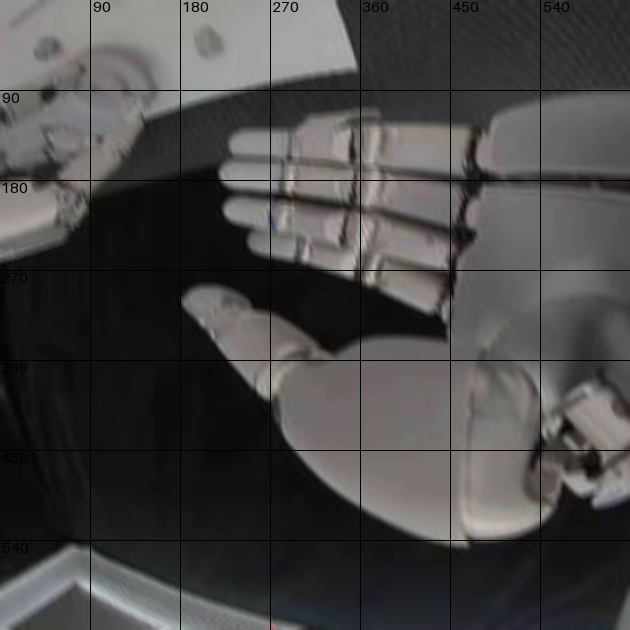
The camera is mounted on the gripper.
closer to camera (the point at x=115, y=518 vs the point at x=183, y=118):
The point at x=183, y=118.
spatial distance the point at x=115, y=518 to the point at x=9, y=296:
1340 mm.
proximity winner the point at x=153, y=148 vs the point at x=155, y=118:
The point at x=155, y=118.
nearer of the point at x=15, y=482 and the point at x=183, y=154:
The point at x=183, y=154.
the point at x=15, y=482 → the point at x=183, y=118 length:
2008 mm.
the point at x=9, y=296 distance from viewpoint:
1184 mm.
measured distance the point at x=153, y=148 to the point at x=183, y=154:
38 mm.
